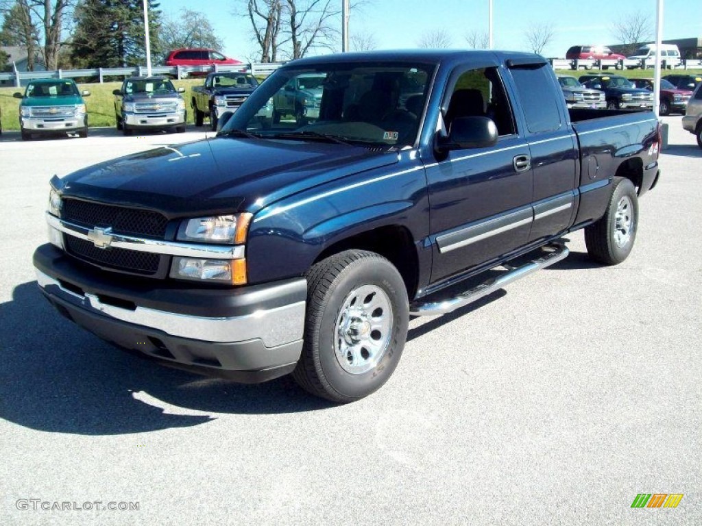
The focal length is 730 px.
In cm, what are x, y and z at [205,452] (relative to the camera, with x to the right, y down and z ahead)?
(-70, 91, 353)

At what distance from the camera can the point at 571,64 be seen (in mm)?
52688

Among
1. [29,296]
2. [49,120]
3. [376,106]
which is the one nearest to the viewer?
[376,106]

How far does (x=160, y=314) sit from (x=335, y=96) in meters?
2.14

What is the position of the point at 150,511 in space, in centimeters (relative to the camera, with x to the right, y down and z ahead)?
(-83, 104, 304)

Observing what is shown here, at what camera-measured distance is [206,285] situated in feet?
11.4

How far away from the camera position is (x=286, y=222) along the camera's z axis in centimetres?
354

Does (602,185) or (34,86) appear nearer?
(602,185)

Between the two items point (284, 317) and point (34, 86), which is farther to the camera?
point (34, 86)

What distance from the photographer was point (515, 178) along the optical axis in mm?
5039

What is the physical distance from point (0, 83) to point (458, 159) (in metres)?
38.9

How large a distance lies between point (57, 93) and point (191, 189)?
20.7m

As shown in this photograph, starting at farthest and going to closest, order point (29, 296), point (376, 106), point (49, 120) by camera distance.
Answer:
point (49, 120) > point (29, 296) > point (376, 106)

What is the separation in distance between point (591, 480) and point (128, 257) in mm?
2451

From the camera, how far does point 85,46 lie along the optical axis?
50594 millimetres

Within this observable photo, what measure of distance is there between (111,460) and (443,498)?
1.55 meters

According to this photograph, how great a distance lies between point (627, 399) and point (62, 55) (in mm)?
59237

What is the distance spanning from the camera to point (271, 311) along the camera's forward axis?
135 inches

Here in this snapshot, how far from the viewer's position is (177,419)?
386 cm

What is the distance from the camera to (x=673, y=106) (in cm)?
3067

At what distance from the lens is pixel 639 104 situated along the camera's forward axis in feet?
95.8

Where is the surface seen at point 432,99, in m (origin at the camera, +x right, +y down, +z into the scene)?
(0.51, -1.01, 4.54)
